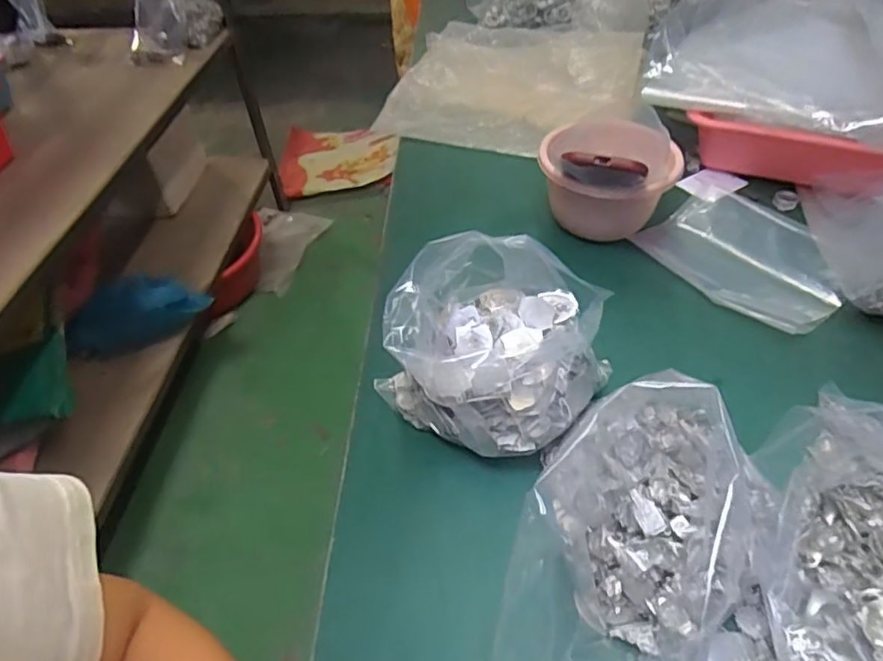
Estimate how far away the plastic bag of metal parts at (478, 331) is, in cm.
45.6
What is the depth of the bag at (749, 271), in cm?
62.3
